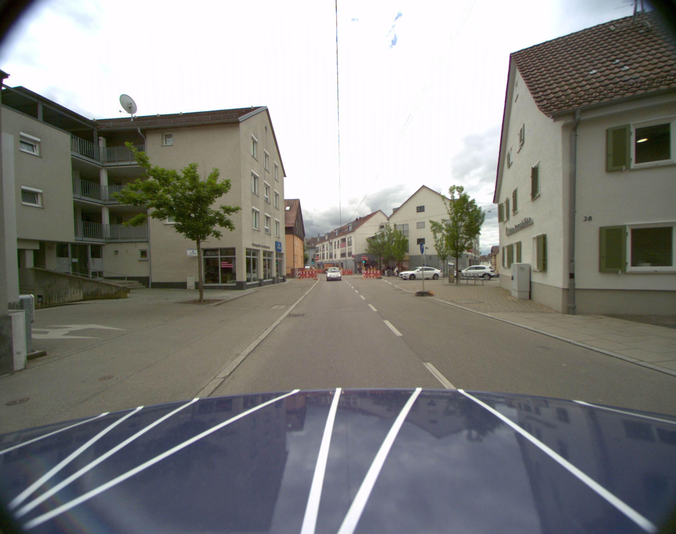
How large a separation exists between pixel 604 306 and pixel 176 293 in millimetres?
19526

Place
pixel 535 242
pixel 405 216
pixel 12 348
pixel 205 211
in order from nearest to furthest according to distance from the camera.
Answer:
pixel 12 348, pixel 535 242, pixel 205 211, pixel 405 216

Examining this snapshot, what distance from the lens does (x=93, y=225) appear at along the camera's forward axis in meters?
18.9

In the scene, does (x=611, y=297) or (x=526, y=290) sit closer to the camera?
(x=611, y=297)

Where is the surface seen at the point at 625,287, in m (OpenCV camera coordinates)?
(7.14, 0.45, 5.93)

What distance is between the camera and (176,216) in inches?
374

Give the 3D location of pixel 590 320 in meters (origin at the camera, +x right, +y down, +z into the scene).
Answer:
(6.61, 1.34, 6.26)

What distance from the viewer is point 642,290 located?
228 inches

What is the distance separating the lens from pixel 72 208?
13946 millimetres

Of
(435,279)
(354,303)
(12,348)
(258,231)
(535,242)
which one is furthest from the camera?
(435,279)

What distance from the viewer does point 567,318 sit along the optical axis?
644 cm

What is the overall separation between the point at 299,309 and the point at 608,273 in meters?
9.36

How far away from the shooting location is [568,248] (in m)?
6.35

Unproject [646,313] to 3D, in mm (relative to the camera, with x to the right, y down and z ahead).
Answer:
(7518, 1082, 5813)

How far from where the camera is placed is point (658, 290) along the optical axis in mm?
5677

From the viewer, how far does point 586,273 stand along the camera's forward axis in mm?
6225

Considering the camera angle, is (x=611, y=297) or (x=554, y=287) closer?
(x=611, y=297)

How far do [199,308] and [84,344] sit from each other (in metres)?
4.37

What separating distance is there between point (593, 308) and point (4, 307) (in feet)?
38.9

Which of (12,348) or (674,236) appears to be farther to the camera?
(674,236)

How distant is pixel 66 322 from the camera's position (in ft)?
23.8

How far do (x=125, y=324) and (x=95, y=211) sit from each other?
17.2 metres

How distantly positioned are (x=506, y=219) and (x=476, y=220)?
3.07m
